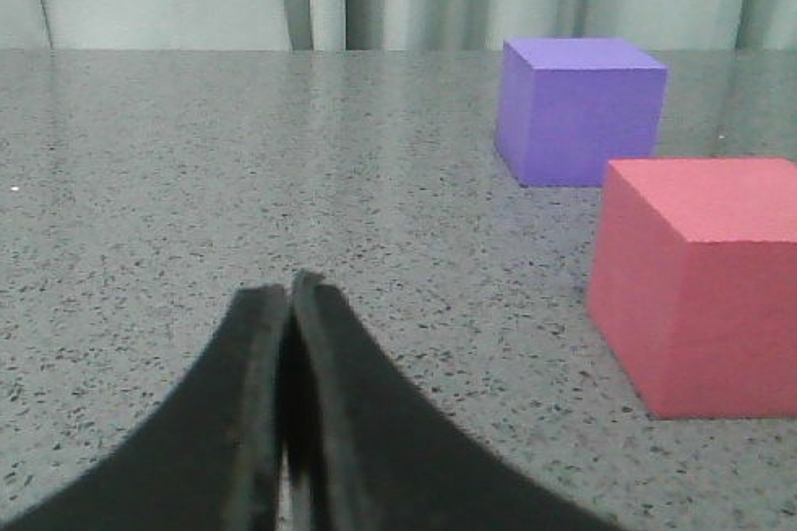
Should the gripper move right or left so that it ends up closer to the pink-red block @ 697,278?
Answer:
right
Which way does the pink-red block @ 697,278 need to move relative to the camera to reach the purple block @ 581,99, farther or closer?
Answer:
farther
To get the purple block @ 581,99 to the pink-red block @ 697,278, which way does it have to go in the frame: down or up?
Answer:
down
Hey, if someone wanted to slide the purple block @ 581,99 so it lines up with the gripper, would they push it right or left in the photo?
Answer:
left
